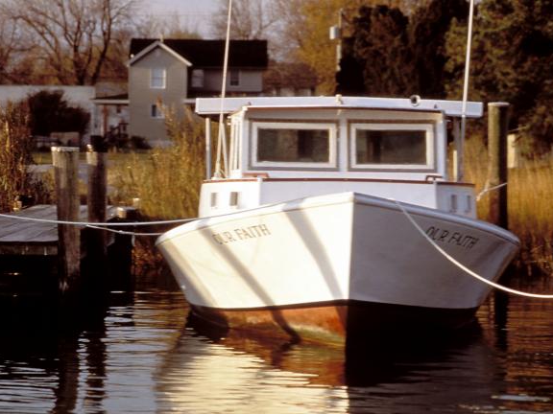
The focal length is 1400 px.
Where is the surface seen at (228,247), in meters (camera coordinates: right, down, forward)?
(-0.51, 0.43, 14.94)

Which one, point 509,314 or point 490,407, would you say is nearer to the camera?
point 490,407

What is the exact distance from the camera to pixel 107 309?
19.2 m

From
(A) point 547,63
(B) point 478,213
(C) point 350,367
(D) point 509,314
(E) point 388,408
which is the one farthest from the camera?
(A) point 547,63

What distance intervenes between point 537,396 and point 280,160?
4868mm

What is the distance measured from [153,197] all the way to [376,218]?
11.7m

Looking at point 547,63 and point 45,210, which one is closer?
point 45,210

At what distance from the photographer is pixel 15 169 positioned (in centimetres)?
2399

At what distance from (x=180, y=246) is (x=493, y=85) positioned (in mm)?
22096

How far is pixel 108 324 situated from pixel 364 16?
38406 millimetres

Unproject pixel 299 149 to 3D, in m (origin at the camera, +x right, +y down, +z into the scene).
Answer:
(0.26, -0.66, 16.12)

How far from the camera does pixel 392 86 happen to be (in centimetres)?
4497

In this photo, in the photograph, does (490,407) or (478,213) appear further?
(478,213)

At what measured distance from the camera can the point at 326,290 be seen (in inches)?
562

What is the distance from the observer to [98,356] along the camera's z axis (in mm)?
14852

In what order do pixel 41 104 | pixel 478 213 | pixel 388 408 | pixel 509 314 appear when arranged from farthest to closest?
pixel 41 104 > pixel 478 213 > pixel 509 314 > pixel 388 408

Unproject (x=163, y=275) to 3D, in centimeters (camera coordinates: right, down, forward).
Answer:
(-193, 117, 2402)

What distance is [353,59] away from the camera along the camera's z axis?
51791 millimetres

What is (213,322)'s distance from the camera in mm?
16819

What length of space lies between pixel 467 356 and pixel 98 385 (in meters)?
4.15

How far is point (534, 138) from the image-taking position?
35.6 meters

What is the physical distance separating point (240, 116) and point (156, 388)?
4.57m

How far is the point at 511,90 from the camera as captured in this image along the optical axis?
35764 millimetres
